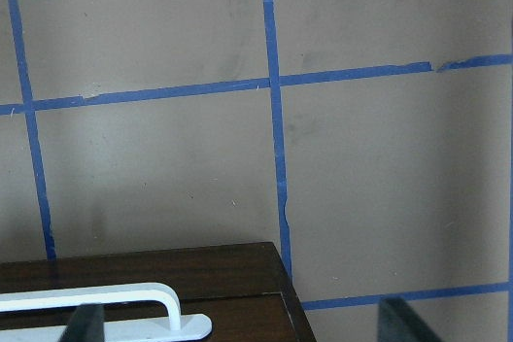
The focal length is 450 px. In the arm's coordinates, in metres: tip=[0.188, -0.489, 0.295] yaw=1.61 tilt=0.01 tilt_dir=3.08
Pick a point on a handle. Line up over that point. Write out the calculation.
Handle: pixel (142, 290)
Going straight down, the gripper lands at: (218, 175)
Error right in the picture ≈ -0.056 m
Error up in the picture ≈ -0.052 m
Picture right, in the arm's axes = (cos(yaw), sin(yaw)) = (cos(1.61), sin(1.61)) = (-0.039, 0.999)
Picture up, in the arm's axes = (-sin(yaw), cos(yaw)) = (-0.999, -0.039)
Move = error right × picture right + error up × picture up = -0.056 × (-0.039, 0.999) + (-0.052) × (-0.999, -0.039) = (0.054, -0.054) m
New position = tip + move = (0.188, -0.489) + (0.054, -0.054) = (0.242, -0.543) m
Length of the move = √(0.054² + (-0.054)²) = 0.076 m
Lined up before moving (within 0.02 m)? 0.076 ≥ 0.02, so no
